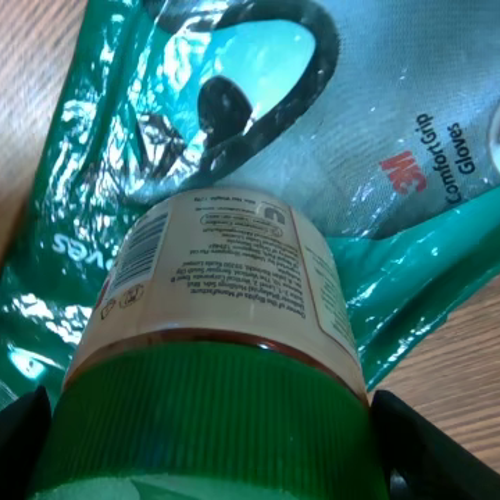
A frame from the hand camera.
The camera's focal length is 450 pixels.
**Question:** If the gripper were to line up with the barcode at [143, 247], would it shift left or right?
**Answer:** left

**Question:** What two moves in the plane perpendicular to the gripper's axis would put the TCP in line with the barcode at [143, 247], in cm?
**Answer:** 1.5 cm to the left, then 2.9 cm up

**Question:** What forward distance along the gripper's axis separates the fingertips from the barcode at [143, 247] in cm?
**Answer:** roughly 2.1 cm

